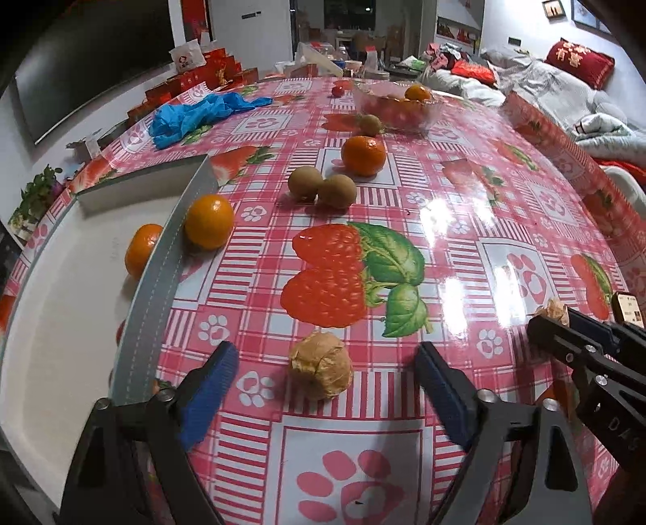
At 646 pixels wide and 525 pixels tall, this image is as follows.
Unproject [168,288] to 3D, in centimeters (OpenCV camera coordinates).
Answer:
(-9.6, 0.7, 13.1)

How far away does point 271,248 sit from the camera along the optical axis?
0.158 m

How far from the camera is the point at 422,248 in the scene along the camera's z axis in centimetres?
15.7

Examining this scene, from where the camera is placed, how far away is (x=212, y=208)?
141 millimetres

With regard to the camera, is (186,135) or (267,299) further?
(186,135)

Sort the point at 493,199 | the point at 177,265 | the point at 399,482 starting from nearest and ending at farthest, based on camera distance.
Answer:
the point at 399,482 < the point at 177,265 < the point at 493,199

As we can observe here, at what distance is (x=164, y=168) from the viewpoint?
179 millimetres

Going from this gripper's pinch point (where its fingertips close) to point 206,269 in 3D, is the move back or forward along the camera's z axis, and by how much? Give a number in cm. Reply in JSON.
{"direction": "forward", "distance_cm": 1.9}

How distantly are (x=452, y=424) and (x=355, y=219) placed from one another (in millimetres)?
142

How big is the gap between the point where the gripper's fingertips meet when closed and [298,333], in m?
0.015

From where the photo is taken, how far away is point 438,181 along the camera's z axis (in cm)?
20.4

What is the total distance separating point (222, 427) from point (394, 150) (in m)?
0.280

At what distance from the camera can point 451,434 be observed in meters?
0.065

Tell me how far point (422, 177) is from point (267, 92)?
0.423m

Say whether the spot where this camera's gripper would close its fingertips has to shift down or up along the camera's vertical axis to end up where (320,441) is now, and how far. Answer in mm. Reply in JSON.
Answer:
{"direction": "down", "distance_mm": 39}

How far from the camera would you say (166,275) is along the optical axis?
128 millimetres

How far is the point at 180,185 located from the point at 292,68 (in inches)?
28.53

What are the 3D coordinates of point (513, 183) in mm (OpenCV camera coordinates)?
(221, -109, 216)

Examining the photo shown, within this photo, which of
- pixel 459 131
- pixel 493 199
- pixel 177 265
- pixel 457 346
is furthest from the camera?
pixel 459 131

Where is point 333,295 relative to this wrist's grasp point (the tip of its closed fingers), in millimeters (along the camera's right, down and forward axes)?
(5, -24, 8)

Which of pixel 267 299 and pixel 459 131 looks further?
pixel 459 131

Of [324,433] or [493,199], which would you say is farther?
[493,199]

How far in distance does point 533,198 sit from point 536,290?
5.83 inches

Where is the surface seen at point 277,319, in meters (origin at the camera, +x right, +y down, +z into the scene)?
(-0.026, 0.023, 0.130)

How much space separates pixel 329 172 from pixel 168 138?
275mm

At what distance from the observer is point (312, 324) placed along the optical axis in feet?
0.420

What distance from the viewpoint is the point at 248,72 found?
1.910m
